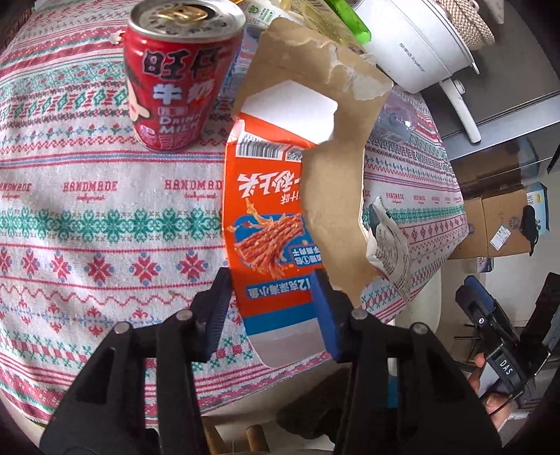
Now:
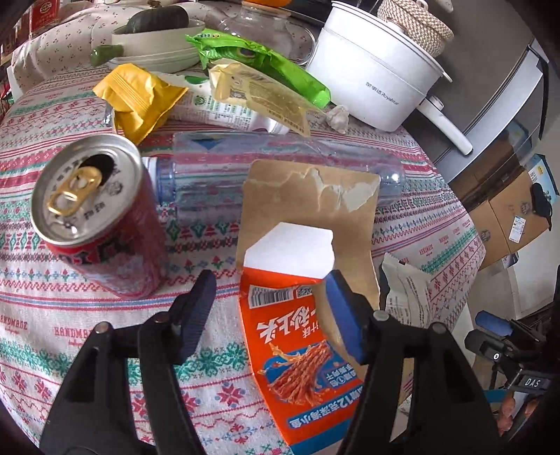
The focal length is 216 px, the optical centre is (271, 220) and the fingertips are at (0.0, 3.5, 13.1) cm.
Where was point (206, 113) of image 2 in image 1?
[256, 21]
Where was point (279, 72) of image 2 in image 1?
[334, 6]
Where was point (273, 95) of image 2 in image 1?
[323, 22]
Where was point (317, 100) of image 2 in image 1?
[360, 37]
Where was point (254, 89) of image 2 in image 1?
[309, 12]
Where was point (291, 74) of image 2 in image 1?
[343, 10]
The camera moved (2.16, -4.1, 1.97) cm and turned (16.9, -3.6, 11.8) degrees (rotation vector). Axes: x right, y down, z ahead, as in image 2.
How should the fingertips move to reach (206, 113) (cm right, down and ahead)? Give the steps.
Same point in image 1: (256, 21)
Lens distortion: too large to triangulate
Depth by eye ≈ 17.6 cm
Right of the camera ≈ -6.0 cm
Down from the camera ≈ -10.0 cm
From the fingertips = (right, down, depth) - fingertips = (-6.0, -10.0, 17.6) - (0.0, 3.5, 13.1) = (-6.0, -13.5, 4.5) cm
Between the fingers? no
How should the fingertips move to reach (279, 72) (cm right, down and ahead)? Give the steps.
Same point in image 1: (334, 6)
Lens distortion: too large to triangulate
Depth by eye ≈ 14.3 cm
Right of the camera ≈ 0.7 cm
Down from the camera ≈ -11.8 cm
From the fingertips = (right, down, depth) - fingertips = (0.7, -11.8, 14.3) - (0.0, 3.5, 13.1) = (0.7, -15.3, 1.2) cm
Between the fingers? no
